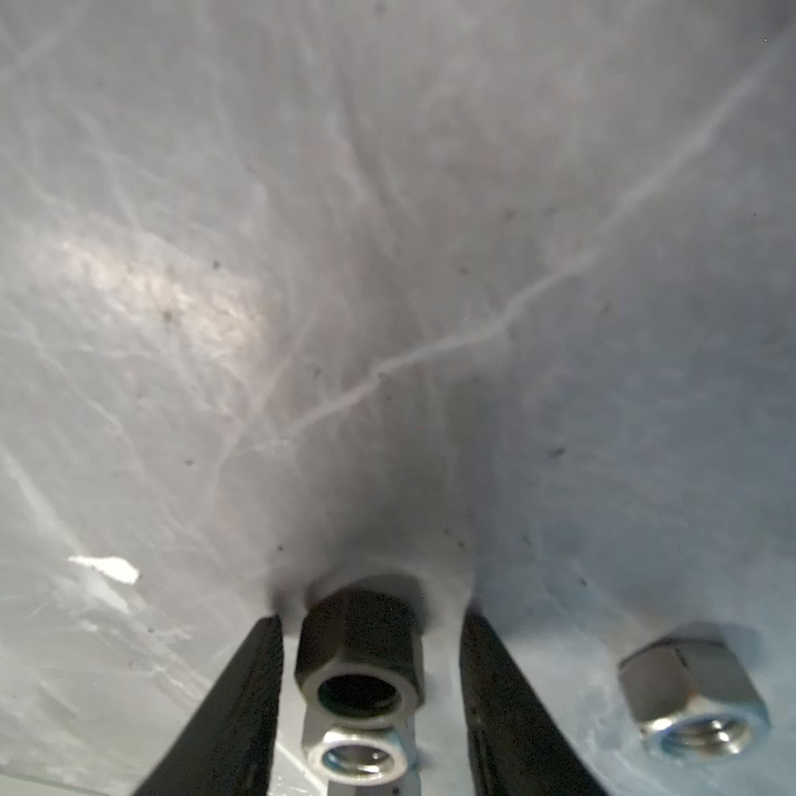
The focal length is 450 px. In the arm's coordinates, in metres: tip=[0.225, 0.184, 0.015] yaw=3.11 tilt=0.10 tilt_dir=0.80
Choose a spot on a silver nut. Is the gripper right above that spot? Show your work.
Silver nut: pixel (697, 706)
Going straight down, the gripper lands at: (366, 642)
Error right in the picture ≈ 0.065 m
Error up in the picture ≈ -0.002 m
Picture right, in the arm's axes = (cos(yaw), sin(yaw)) = (cos(3.11), sin(3.11)) = (-1.000, 0.032)
Picture up, in the arm's axes = (-sin(yaw), cos(yaw)) = (-0.032, -1.000)
Move = error right · picture right + error up · picture up = 0.065 · (-1.000, 0.032) + (-0.002) · (-0.032, -1.000) = (-0.065, 0.004) m
New position = tip + move = (0.225, 0.184) + (-0.065, 0.004) = (0.160, 0.188) m
Distance to move = √((-0.065)² + 0.004²) = 0.065 m
Lined up (within 0.02 m)? 0.065 ≥ 0.02, so no
